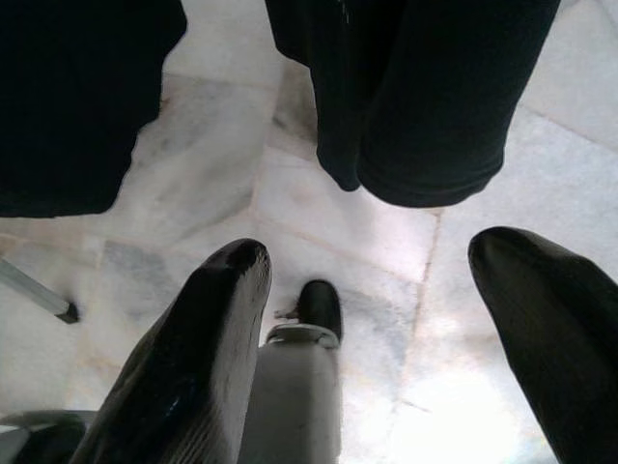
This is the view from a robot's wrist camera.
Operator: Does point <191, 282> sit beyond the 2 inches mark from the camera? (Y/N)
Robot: Y
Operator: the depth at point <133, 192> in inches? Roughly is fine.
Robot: Its depth is about 27 inches.
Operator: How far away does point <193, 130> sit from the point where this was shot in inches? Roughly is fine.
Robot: It's about 27 inches away.
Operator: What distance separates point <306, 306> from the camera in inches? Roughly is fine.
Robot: Close to 24 inches.
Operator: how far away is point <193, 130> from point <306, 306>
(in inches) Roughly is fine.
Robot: 14 inches or so.
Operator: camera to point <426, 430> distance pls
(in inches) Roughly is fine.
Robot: It's about 24 inches away.
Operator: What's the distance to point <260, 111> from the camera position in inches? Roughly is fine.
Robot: 26 inches from the camera.
